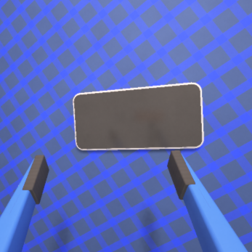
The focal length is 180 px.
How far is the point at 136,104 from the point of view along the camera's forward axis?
0.227 meters

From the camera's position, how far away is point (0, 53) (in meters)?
0.254

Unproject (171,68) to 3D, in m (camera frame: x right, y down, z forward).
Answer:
(0.055, -0.071, 0.228)

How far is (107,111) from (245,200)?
0.192 metres

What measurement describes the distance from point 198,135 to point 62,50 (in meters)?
0.210

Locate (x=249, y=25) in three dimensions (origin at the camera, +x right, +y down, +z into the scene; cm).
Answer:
(13.6, -11.3, 21.6)

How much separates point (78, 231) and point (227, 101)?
261mm

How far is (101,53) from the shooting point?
23.6 centimetres

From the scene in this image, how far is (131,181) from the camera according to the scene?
24.1cm

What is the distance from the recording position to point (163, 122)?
224 mm

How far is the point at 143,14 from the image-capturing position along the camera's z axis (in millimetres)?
228

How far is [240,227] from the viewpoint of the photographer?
229mm

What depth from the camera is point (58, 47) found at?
243 millimetres

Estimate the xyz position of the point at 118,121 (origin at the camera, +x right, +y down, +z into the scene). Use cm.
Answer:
(-1.1, -0.6, 23.0)

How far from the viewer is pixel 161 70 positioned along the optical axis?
0.751ft

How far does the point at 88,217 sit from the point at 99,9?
286 mm
